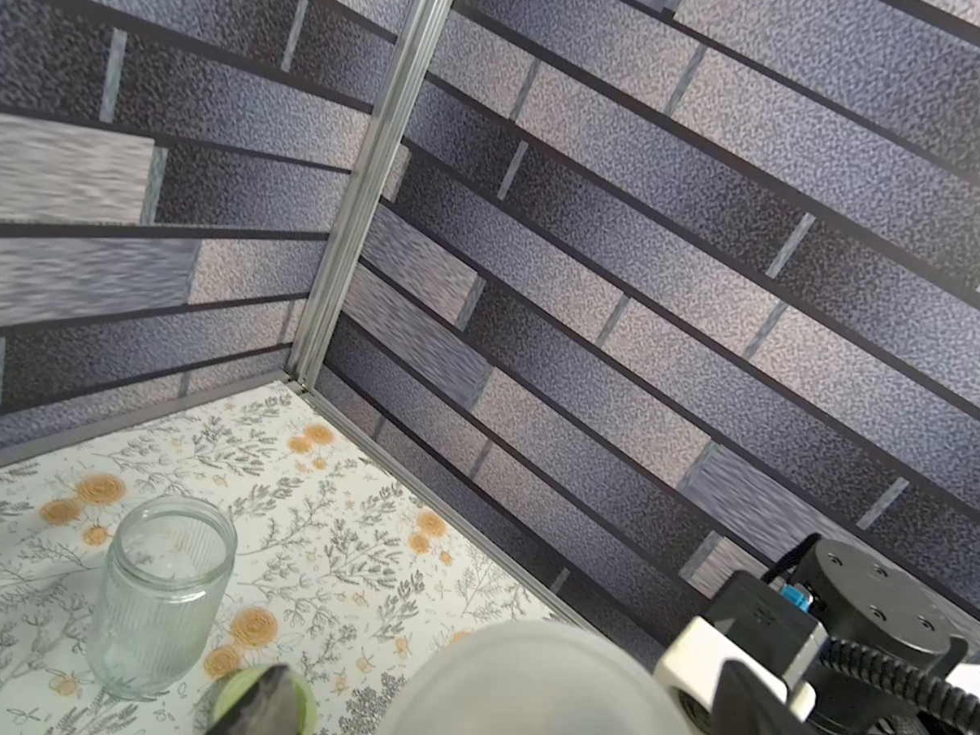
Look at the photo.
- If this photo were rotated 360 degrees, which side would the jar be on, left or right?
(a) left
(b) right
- (a) left
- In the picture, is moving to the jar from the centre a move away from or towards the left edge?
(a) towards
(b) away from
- (a) towards
